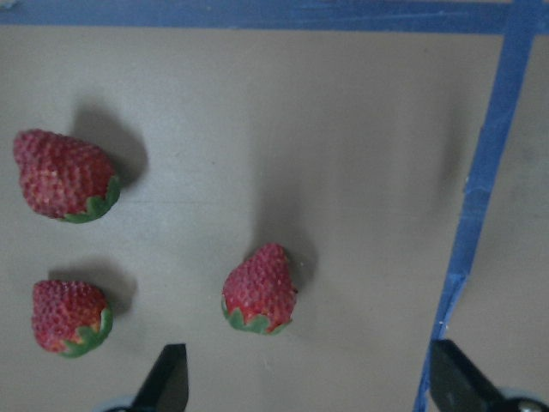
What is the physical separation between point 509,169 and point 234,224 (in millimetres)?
111

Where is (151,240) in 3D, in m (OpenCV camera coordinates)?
(-0.055, 0.015, 0.175)

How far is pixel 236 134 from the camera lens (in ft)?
0.504

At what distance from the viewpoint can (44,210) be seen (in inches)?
5.56

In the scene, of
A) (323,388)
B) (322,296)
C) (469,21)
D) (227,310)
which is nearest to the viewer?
(469,21)

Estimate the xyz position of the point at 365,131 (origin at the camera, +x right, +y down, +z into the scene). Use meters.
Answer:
(0.034, -0.028, 0.150)

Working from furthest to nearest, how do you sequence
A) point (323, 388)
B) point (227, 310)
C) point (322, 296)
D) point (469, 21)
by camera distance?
point (323, 388) → point (322, 296) → point (227, 310) → point (469, 21)

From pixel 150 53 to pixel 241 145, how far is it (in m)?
0.046

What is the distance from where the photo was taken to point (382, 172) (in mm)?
157

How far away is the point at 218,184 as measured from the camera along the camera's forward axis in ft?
0.534

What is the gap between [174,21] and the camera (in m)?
0.139

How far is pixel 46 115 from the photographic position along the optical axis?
15.5 centimetres

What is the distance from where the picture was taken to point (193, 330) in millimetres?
195

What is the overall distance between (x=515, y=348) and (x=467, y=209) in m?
0.080

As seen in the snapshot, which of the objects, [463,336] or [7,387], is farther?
[7,387]

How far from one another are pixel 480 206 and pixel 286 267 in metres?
0.082

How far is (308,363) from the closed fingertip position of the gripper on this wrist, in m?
0.044

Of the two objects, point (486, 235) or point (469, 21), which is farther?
point (486, 235)

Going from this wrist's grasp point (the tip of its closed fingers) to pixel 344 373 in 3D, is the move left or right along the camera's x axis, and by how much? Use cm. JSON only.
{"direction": "right", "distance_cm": 2.2}

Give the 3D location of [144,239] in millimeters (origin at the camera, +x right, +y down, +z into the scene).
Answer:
(-58, 14, 175)

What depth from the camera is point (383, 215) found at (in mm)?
164

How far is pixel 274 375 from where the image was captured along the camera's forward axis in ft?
0.669

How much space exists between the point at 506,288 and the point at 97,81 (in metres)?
0.189

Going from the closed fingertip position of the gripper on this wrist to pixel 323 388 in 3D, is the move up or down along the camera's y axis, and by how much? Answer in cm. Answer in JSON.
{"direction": "down", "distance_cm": 3.6}

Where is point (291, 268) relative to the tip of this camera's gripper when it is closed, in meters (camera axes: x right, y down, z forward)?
(-0.005, -0.031, 0.017)

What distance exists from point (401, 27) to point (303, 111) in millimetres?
43

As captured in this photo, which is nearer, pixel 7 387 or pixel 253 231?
pixel 253 231
